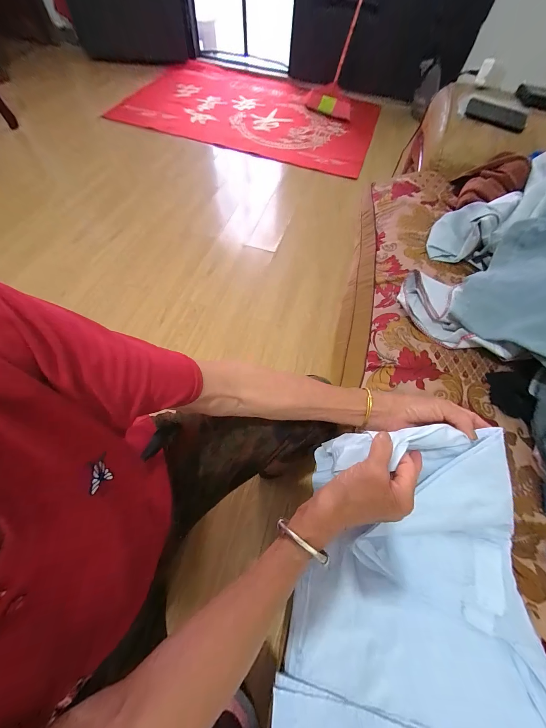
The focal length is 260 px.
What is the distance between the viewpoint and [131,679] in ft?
0.639

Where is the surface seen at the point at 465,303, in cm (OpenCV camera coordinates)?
(34.2, -10.7, 46.4)

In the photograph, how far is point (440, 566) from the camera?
305 mm

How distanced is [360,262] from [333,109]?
2.280m

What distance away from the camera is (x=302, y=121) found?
1975mm

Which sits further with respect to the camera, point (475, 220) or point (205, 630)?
point (475, 220)

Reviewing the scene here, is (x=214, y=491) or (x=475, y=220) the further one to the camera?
(x=475, y=220)

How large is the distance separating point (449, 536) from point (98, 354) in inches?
16.88

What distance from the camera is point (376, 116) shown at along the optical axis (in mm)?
2007

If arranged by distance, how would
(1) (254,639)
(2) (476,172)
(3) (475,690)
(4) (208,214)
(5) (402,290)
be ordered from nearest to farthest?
1. (1) (254,639)
2. (3) (475,690)
3. (5) (402,290)
4. (2) (476,172)
5. (4) (208,214)

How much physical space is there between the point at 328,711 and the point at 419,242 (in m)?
0.797

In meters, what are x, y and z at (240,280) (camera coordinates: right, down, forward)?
(-0.134, -0.345, 1.078)

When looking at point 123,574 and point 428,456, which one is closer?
point 123,574

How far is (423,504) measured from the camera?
0.988 feet

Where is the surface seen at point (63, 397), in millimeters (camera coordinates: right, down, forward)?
(-160, 25, 198)

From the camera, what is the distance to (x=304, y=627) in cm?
32.7

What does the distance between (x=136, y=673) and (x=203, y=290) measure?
102.3 centimetres

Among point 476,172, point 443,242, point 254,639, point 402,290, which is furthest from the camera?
point 476,172

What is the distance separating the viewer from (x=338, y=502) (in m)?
0.245

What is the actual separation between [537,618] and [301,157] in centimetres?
215.8

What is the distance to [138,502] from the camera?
0.299 metres

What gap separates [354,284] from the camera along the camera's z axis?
644 mm

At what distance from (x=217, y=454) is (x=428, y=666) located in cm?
33.9
